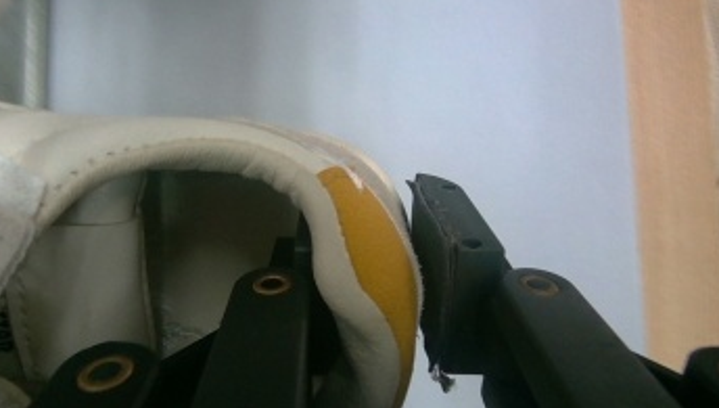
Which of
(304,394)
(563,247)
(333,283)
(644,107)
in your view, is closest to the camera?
(304,394)

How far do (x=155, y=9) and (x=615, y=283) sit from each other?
0.661 feet

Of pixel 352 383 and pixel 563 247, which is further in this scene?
pixel 563 247

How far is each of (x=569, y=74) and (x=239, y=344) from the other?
157 mm

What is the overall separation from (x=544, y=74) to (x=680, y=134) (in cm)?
6.6

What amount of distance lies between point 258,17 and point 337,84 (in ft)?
0.138

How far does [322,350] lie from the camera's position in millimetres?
80

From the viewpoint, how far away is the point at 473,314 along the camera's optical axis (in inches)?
3.11

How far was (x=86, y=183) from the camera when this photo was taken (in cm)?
7.4

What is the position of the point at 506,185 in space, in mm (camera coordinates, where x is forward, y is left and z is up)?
(165, -53, 7)

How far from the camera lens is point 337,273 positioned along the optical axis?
0.241ft

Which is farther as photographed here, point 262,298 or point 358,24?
point 358,24

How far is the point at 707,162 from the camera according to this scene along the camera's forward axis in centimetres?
18.5

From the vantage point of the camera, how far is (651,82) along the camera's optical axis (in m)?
0.187

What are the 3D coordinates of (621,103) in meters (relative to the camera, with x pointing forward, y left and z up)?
(0.166, -0.094, 0.036)

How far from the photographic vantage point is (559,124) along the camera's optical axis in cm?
16.7

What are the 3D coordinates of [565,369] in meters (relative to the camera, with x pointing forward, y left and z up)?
(0.056, -0.025, -0.020)

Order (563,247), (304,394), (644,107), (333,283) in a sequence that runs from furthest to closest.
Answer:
1. (644,107)
2. (563,247)
3. (333,283)
4. (304,394)

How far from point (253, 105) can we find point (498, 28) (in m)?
0.096

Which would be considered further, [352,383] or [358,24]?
[358,24]

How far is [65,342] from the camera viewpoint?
0.304 feet

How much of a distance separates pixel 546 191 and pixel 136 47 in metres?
0.167

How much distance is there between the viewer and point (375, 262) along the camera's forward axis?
7.5 centimetres
